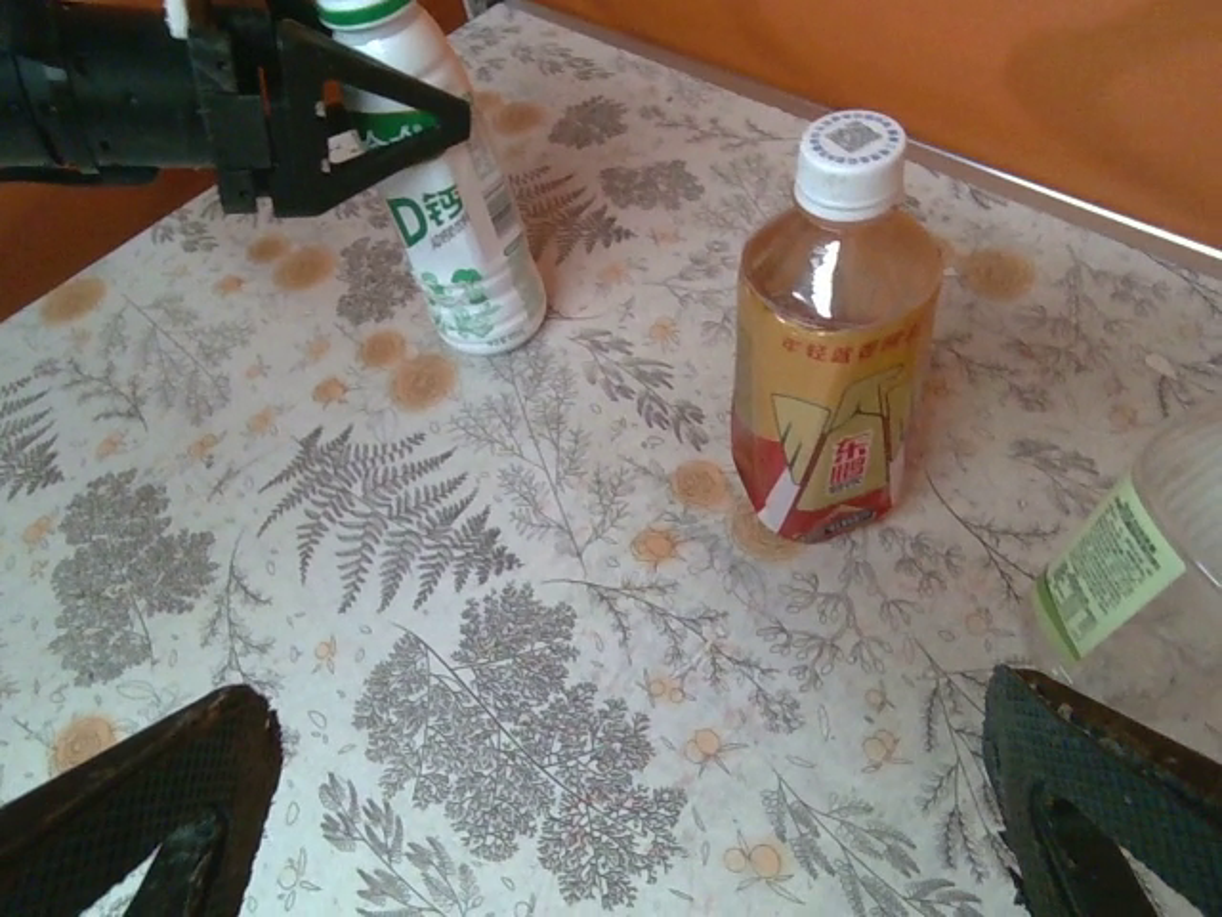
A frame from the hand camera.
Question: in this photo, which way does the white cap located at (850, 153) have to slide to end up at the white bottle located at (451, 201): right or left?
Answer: left

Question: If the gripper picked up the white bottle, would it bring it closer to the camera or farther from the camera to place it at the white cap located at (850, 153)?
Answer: closer

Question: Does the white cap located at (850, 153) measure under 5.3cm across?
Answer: yes

